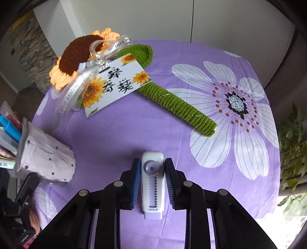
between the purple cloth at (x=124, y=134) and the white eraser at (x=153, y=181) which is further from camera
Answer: purple cloth
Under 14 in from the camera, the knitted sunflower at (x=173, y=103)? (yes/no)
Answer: Yes
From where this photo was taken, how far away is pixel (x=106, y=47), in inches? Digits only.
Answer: 7.2
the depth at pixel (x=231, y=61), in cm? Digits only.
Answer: 21.5
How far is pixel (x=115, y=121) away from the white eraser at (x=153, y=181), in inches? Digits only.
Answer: 4.1
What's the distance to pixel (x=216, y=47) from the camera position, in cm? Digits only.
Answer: 38.1
